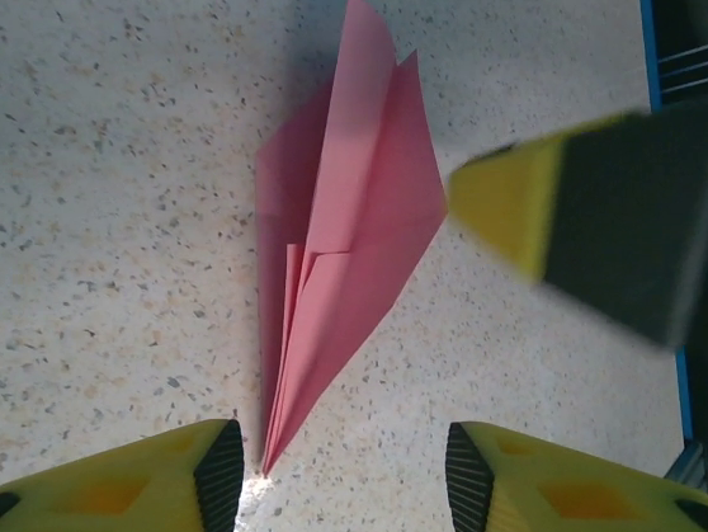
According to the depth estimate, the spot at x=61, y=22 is 16 centimetres from the camera.
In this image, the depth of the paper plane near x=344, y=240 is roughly 22 centimetres.
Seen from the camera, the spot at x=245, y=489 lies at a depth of 19 centimetres.
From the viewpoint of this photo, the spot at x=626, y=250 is 11 centimetres away.
